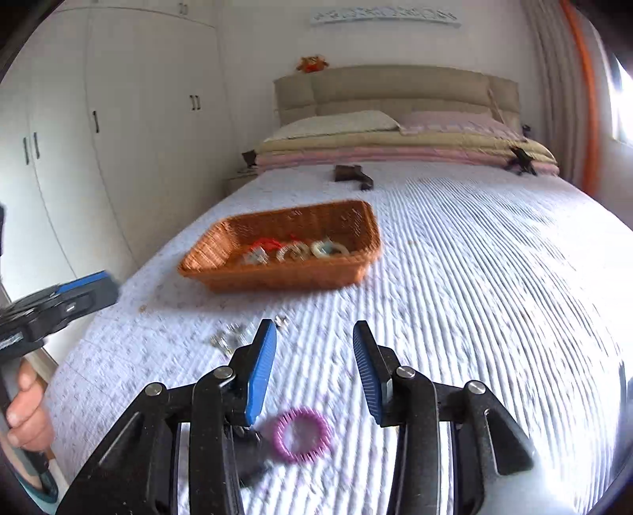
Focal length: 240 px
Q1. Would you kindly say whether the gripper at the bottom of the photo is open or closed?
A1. The gripper is open, with a gap between its two jaws.

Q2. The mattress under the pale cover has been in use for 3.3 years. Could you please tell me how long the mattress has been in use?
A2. The mattress has been in use for 3.3 years.

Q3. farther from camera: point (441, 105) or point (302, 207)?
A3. Point (441, 105)

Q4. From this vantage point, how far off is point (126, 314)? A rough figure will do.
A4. About 13 in

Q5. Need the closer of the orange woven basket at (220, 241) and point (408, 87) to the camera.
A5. The orange woven basket at (220, 241)

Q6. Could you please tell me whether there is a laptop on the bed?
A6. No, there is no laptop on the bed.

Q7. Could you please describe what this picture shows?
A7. The picture shows a bedroom seen from behind a black and blue gripper, with a woven basket of small items and a purple-pink ring on a bed with a pale cover, and white wardrobes to the left.

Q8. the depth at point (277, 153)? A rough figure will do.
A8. About 46 in

